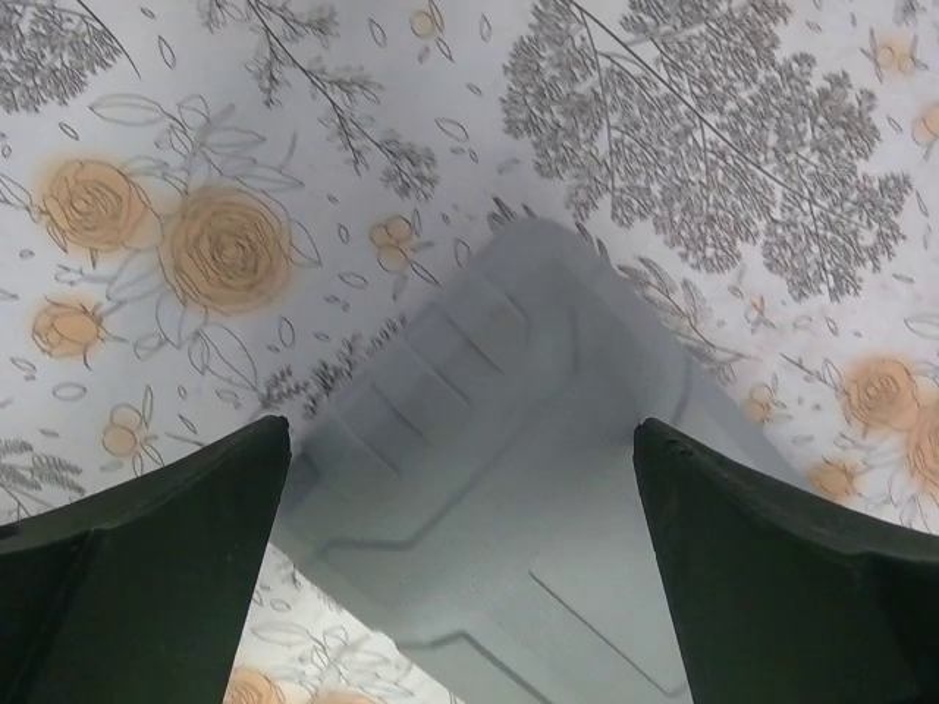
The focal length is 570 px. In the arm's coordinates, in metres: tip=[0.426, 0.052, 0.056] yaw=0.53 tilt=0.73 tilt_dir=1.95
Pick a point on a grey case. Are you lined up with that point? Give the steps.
Grey case: at (461, 505)
Spot straight below the gripper: (458, 430)
Gap right in the picture ≈ 0.000 m
Gap up in the picture ≈ -0.020 m
Picture right, in the arm's axes = (cos(yaw), sin(yaw)) = (cos(0.53), sin(0.53)) = (0.863, 0.506)
Picture up, in the arm's axes = (-sin(yaw), cos(yaw)) = (-0.506, 0.863)
Move = gap right × picture right + gap up × picture up = 0.000 × (0.863, 0.506) + (-0.020) × (-0.506, 0.863) = (0.010, -0.017) m
New position = tip + move = (0.426, 0.052) + (0.010, -0.017) = (0.436, 0.035) m
Distance to move = √(0.010² + (-0.017)²) = 0.01972 m
Lined up (within 0.02 m)? 0.01972 < 0.02, so yes
